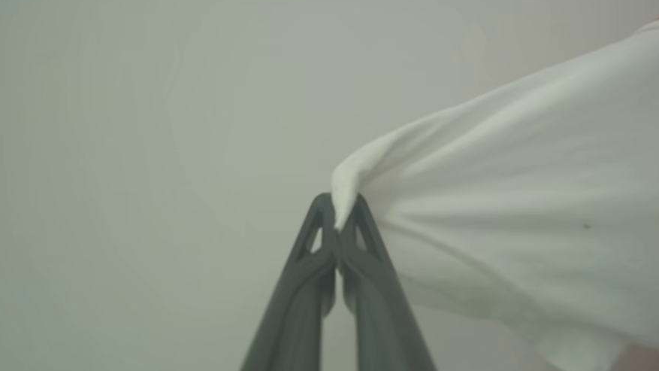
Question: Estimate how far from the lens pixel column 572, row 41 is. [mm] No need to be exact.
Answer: 254 millimetres

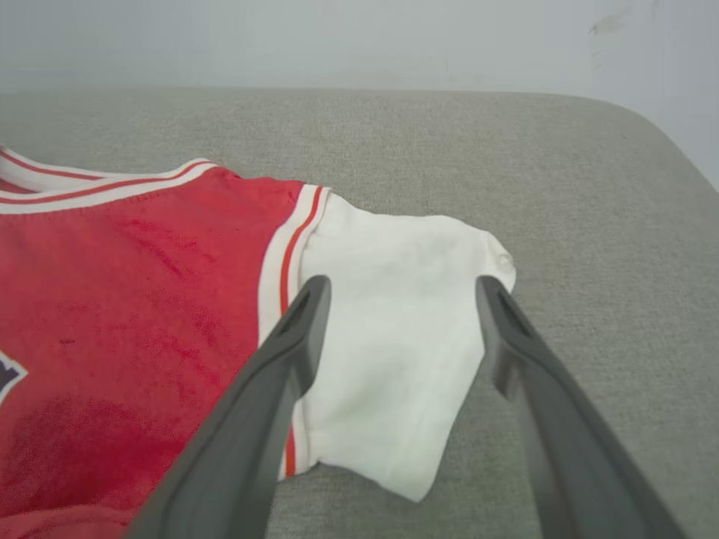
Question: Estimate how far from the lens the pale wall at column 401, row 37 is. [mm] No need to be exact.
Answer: 446 millimetres

